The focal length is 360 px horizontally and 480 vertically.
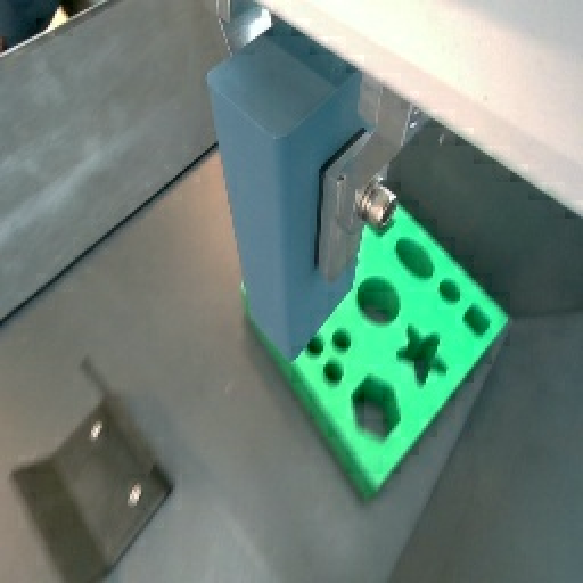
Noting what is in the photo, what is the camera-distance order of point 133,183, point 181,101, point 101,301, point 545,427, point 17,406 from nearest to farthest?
1. point 545,427
2. point 17,406
3. point 101,301
4. point 133,183
5. point 181,101

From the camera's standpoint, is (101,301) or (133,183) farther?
(133,183)

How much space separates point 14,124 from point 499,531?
66.2 centimetres

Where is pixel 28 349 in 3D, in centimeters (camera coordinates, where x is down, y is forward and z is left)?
(5.6, 45.0, 32.8)

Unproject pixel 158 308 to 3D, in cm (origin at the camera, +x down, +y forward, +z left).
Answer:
(1.7, 47.8, 17.1)

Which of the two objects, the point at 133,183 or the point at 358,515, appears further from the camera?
the point at 133,183

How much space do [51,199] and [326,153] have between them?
0.51 m

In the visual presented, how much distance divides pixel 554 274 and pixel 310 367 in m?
0.31

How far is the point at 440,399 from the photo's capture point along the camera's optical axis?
0.38 m

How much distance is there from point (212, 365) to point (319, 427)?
14.4 centimetres

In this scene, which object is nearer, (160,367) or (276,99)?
(276,99)

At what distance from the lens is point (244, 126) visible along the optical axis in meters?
0.11

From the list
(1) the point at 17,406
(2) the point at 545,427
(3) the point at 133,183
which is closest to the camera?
(2) the point at 545,427

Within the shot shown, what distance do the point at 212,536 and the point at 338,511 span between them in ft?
0.43

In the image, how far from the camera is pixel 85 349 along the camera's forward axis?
0.45 m

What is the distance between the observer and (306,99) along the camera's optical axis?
107 millimetres

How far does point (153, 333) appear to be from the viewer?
463 mm

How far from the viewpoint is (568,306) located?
42.8 cm

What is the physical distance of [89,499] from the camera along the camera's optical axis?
372 millimetres

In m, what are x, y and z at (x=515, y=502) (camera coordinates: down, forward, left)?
(0.145, 0.323, -0.212)

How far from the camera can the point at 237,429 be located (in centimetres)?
41.2

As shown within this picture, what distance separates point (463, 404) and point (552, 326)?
131 mm

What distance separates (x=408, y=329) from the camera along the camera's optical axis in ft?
1.37
